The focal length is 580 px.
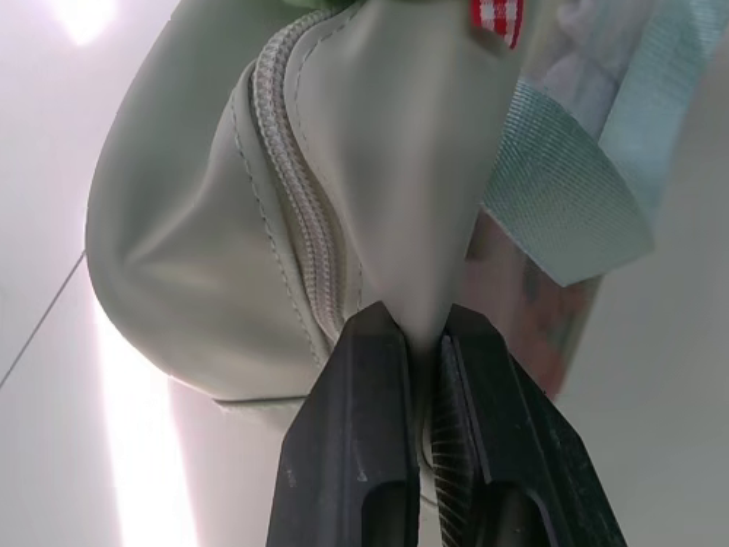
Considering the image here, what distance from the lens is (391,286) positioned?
8.8 centimetres

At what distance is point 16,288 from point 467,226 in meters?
0.30

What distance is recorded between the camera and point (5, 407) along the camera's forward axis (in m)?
0.27

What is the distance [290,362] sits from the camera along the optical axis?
0.423ft

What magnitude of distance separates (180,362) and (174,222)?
0.118ft

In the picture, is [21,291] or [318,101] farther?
[21,291]

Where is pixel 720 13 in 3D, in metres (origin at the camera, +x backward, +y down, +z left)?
(-0.154, -0.069, -0.095)

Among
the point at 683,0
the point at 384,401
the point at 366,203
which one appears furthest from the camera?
the point at 683,0

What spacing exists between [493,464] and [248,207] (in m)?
0.06

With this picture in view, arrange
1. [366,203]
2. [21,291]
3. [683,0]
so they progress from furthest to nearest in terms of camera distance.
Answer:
[21,291] > [683,0] > [366,203]

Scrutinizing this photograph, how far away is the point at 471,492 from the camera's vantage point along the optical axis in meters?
0.06

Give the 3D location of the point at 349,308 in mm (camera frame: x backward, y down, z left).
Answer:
(-106, 6, 3)

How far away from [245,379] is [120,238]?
4.4 cm

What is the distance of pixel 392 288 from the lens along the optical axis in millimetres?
87

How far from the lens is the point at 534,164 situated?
0.11 m

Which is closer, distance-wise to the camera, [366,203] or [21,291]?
[366,203]

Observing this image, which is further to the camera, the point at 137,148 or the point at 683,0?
the point at 683,0

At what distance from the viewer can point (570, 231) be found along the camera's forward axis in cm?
12.2

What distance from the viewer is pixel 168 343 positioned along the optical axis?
12.6cm

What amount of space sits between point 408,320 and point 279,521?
0.04 m

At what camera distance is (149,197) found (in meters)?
0.12

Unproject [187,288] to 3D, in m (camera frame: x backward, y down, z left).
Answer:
(-0.117, 0.003, 0.036)

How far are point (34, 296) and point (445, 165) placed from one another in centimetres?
28.5
